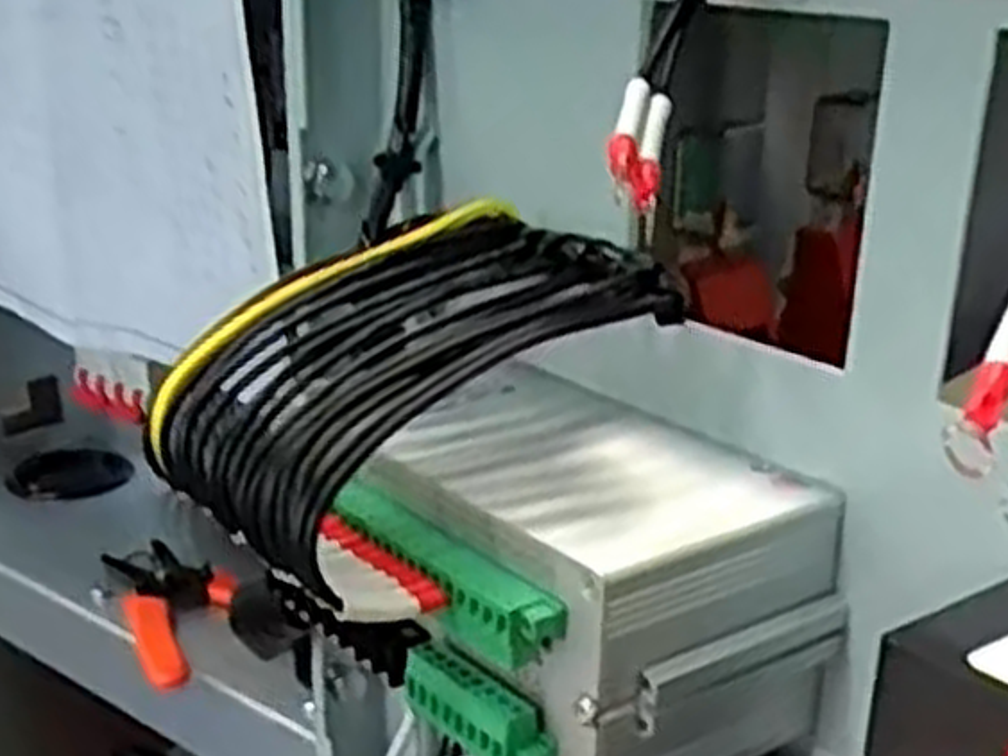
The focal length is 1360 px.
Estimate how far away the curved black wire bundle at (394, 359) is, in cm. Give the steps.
Edge pixels: (256, 558), (620, 245)
Actual size ≈ 11.7 cm
Apparent size = √((620 - 256)² + (558 - 245)²) = 480 px
Depth = focal length × actual size / apparent size = 1360 × 11.7 / 480 = 33.1 cm
